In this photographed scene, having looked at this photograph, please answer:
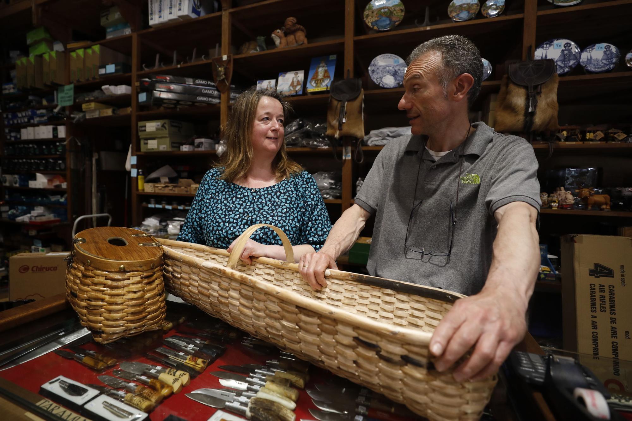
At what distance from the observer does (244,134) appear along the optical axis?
1560 millimetres

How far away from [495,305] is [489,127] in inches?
33.9

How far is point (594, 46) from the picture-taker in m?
1.78

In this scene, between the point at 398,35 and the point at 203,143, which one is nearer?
the point at 398,35

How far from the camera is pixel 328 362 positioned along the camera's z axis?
0.56 metres

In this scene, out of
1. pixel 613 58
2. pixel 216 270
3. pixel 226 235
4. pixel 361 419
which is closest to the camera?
pixel 361 419

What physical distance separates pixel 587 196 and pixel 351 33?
1.87 m

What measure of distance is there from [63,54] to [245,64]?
8.21 feet

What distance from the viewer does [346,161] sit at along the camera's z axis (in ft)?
7.34

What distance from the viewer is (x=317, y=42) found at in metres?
2.81

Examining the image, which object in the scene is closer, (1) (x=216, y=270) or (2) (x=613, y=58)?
(1) (x=216, y=270)

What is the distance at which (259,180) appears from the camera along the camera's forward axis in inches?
61.5

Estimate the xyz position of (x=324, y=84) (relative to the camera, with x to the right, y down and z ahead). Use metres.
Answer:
(0.06, -0.96, 2.29)

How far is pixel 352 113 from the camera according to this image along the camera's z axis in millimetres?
2111

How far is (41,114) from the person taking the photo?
154 inches

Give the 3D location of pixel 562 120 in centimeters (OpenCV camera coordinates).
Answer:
(183, -67, 222)

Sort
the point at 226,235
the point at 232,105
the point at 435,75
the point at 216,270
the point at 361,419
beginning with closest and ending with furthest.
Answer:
the point at 361,419 < the point at 216,270 < the point at 435,75 < the point at 226,235 < the point at 232,105

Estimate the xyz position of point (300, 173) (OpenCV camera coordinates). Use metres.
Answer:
(-0.08, -0.20, 1.60)

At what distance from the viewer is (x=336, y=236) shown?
3.68ft

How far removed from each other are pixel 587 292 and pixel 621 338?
0.76 ft

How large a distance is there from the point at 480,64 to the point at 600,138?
4.42 ft

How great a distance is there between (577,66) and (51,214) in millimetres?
5620

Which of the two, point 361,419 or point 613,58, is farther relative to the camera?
point 613,58
